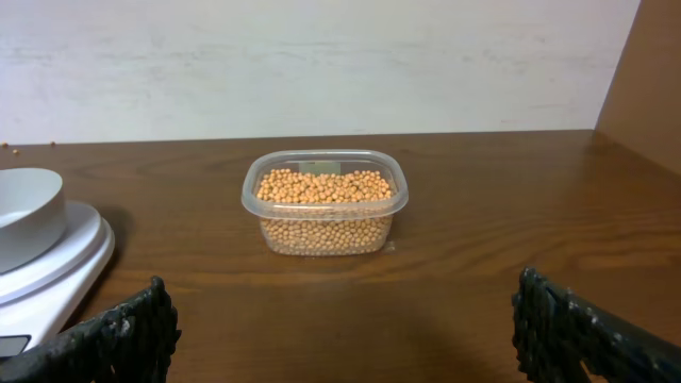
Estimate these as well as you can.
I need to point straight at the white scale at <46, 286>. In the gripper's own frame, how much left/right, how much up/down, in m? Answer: It's 0.244 m left and 0.121 m down.
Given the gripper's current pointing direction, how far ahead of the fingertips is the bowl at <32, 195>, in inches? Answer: About 8.9 in.
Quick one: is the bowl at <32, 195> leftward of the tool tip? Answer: Yes
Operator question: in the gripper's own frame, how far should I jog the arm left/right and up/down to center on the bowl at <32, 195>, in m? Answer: Move the gripper 0.297 m left and 0.071 m down.
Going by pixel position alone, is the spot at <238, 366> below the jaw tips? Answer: Yes.
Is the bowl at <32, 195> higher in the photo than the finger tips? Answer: Yes.
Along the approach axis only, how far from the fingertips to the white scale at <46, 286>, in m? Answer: 0.153 m from the fingertips.
